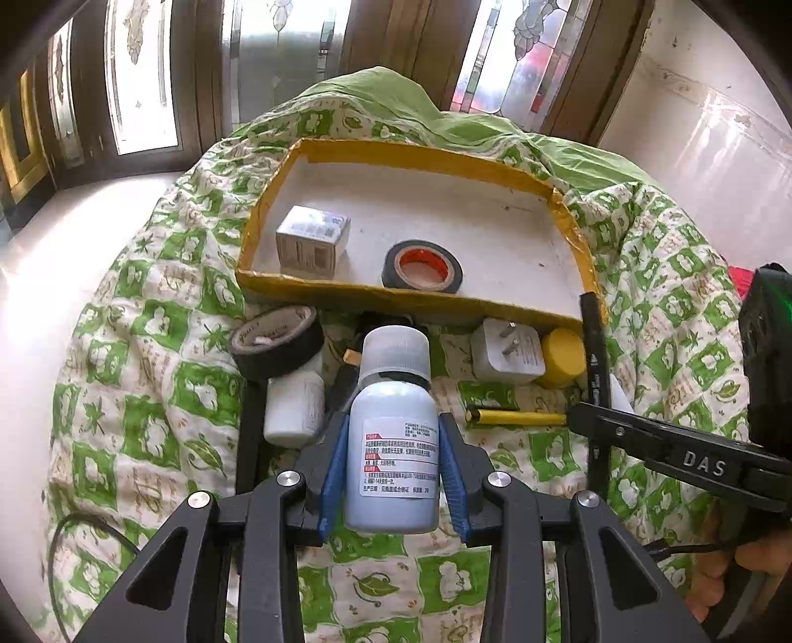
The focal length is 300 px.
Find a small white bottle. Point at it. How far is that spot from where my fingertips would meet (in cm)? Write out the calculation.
Where the fingertips would meet: at (391, 419), depth ≈ 13.1 cm
Small white bottle: at (394, 440), depth ≈ 9.6 cm
Ahead = object depth - fingertip depth = 9.6 - 13.1 = -3.5 cm
Right of the fingertips ≈ 0.1 cm
Down from the fingertips ≈ -0.2 cm
Total distance = sqrt(ahead^2 + right^2 + down^2) = sqrt((-3.5)^2 + 0.1^2 + (-0.2)^2) = 3.5 cm
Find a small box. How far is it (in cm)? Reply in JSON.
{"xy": [312, 237], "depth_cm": 19.7}
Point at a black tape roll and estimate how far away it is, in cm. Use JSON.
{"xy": [295, 346], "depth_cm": 15.5}
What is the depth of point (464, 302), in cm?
19.0
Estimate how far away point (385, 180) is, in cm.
29.0
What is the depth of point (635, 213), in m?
0.300
